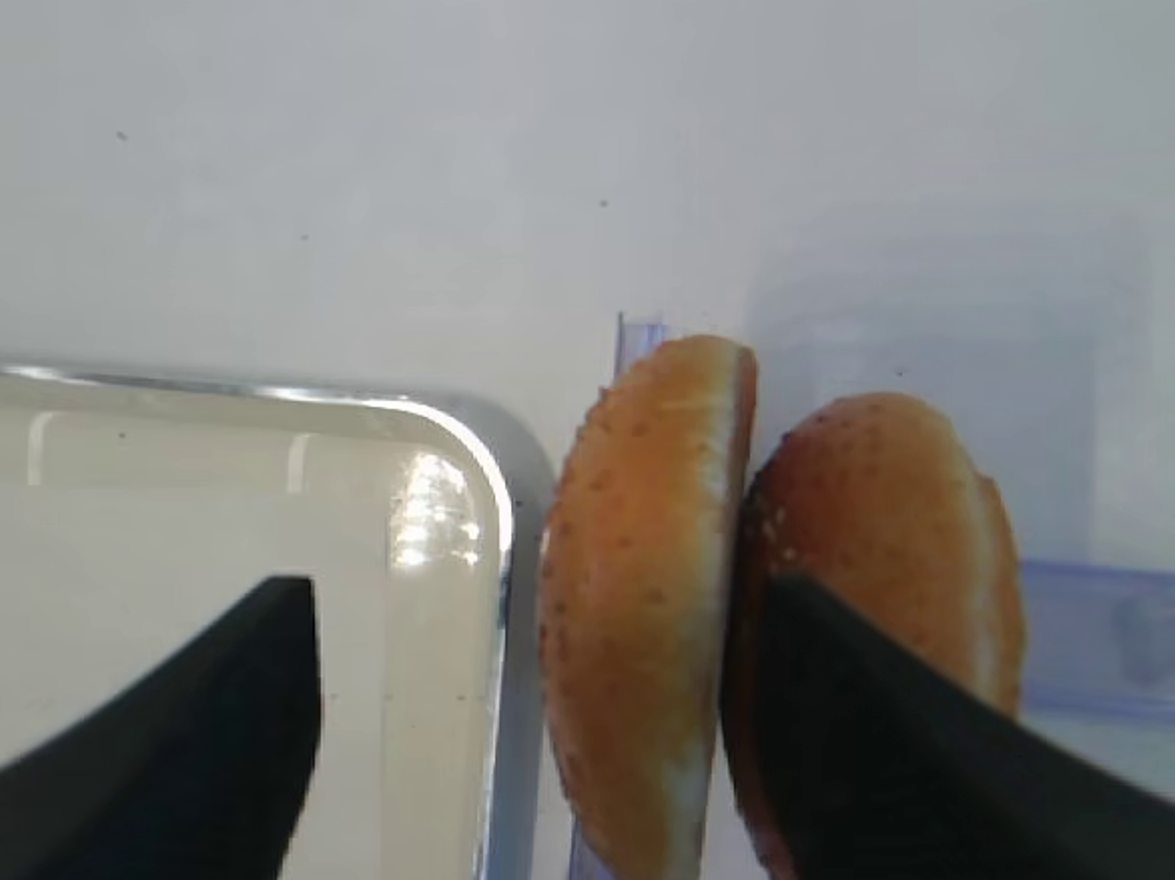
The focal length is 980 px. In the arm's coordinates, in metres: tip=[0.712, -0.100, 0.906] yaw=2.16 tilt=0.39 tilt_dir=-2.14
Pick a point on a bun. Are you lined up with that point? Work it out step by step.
Bun: pixel (634, 594)
Where the gripper would land: (550, 616)
Offset right in the image ~ 0.011 m
Offset up in the image ~ 0.004 m
Image right, in the arm's axes = (cos(yaw), sin(yaw)) = (cos(2.16), sin(2.16)) = (-0.556, 0.831)
Image up, in the arm's axes = (-sin(yaw), cos(yaw)) = (-0.831, -0.556)
Move = offset right * image right + offset up * image up = 0.011 * (-0.556, 0.831) + 0.004 * (-0.831, -0.556) = (-0.009, 0.007) m
Target = tip + move = (0.712, -0.100) + (-0.009, 0.007) = (0.703, -0.093) m
Length of the move = sqrt((-0.009)**2 + 0.007**2) = 0.011 m
Lined up (within 0.02 m)? 0.011 < 0.02, so yes
